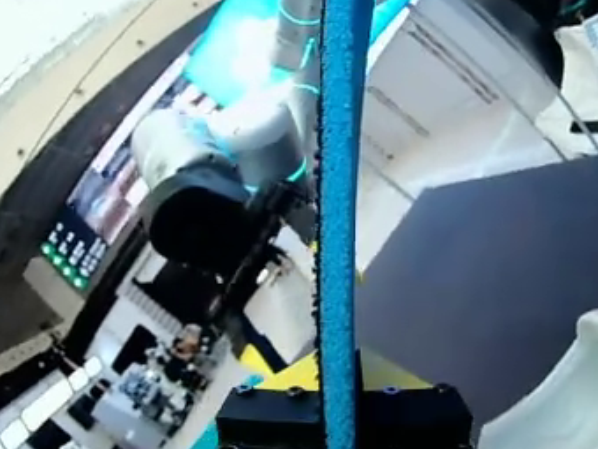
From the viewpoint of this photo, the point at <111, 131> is 644.4 centimeters away.
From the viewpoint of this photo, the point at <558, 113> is 120.3 centimeters away.
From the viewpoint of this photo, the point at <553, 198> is 46.8 centimeters away.
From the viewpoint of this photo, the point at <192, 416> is 564.7 centimeters away.
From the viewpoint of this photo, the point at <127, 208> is 694.7 centimeters away.
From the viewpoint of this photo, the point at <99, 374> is 650.8 centimeters away.
